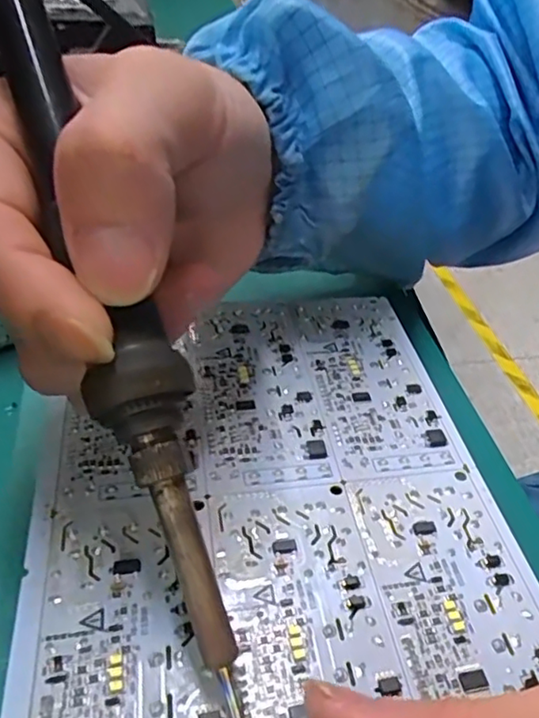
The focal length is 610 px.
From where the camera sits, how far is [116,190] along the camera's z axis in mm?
125

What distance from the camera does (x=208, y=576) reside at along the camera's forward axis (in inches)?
5.23

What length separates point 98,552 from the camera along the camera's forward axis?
0.166 metres

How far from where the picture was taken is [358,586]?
0.158m

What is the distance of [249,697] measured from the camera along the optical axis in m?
0.135

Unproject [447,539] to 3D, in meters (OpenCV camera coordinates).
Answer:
(0.053, 0.053, 0.171)

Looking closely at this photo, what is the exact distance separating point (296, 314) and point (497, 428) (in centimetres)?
112.5

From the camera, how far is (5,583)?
0.184 m

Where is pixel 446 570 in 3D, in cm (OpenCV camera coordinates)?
(5.0, 6.0, 16.3)

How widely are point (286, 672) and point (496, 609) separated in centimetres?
5.9

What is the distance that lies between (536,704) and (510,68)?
280mm

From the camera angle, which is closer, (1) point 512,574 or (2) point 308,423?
(1) point 512,574

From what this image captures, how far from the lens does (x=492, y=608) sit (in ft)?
0.503

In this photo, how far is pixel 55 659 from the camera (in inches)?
5.59

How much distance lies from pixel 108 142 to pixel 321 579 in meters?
0.115

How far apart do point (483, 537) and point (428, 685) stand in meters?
0.050

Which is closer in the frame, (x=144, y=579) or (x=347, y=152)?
(x=144, y=579)

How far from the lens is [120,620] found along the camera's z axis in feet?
0.493

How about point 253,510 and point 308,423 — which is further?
point 308,423

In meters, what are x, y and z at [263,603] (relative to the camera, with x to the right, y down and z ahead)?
(-0.002, 0.064, 0.154)

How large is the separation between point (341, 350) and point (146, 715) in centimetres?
14.9

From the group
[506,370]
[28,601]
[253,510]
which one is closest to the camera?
[28,601]

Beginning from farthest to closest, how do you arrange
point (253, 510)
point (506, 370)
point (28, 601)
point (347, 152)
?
point (506, 370) → point (347, 152) → point (253, 510) → point (28, 601)
